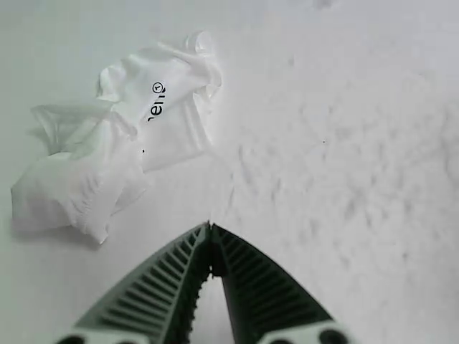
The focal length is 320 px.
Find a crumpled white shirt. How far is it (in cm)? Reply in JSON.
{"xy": [122, 154], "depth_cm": 31.7}
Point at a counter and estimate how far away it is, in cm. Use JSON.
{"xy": [344, 143], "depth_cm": 31.3}
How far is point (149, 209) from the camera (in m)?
0.325
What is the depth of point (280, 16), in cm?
36.7
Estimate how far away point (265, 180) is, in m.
0.315
